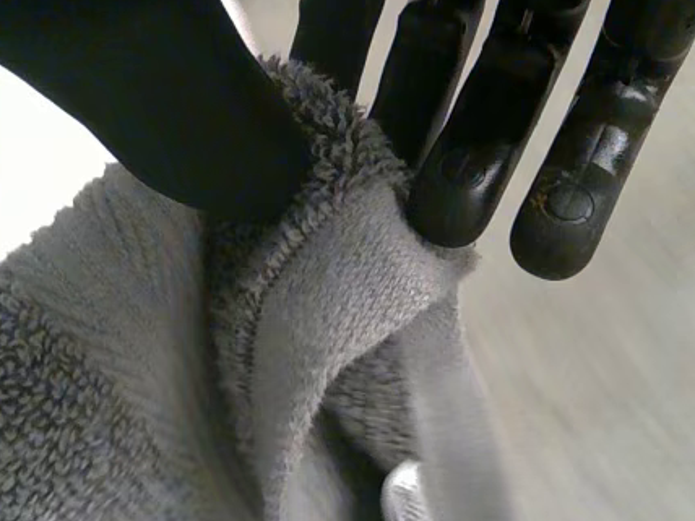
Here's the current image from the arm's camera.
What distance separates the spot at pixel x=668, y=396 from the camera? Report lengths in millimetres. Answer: Approximately 540 mm.
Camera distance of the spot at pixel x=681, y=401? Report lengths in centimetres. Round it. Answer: Approximately 53 cm.
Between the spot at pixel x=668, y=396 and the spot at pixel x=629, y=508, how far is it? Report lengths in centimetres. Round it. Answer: Approximately 10 cm.
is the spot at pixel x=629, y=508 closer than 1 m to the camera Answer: Yes.
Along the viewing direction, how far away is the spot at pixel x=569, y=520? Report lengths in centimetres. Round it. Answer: Approximately 55 cm.
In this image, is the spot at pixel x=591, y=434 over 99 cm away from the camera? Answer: No.
